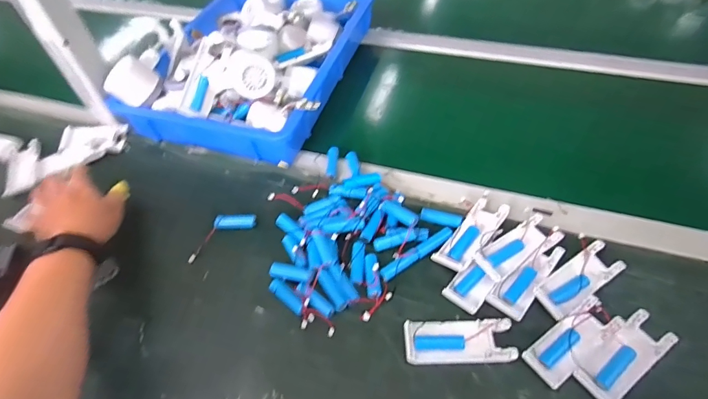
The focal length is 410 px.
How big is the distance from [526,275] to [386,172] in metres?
0.22

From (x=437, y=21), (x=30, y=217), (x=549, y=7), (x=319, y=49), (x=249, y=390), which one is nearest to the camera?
(x=249, y=390)

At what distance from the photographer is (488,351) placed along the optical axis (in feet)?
1.32

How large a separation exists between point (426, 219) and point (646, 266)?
244 mm

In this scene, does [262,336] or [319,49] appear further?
[319,49]

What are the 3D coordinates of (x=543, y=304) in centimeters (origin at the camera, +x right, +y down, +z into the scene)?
(19.8, 10.9, 42.8)

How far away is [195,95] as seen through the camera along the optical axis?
1.808ft

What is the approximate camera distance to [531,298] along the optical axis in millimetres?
433

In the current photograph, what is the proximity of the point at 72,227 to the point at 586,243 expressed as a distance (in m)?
0.57

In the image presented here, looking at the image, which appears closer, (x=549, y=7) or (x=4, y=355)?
(x=4, y=355)

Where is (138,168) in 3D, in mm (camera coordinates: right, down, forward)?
(-316, -46, 598)

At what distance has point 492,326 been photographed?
41.4 centimetres

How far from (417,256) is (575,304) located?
17.0 centimetres

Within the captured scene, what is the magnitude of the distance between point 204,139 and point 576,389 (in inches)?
21.30

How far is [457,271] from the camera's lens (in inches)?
17.89

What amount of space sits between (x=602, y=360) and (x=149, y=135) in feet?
2.08

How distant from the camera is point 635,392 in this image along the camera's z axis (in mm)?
370

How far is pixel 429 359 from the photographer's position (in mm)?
401

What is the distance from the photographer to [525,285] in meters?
0.44

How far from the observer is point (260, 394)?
15.62 inches

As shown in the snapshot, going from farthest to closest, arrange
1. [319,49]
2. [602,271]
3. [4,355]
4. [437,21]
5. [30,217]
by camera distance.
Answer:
[437,21] → [319,49] → [30,217] → [602,271] → [4,355]

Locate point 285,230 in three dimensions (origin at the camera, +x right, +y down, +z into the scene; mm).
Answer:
(-84, 38, 502)

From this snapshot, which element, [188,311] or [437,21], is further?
[437,21]
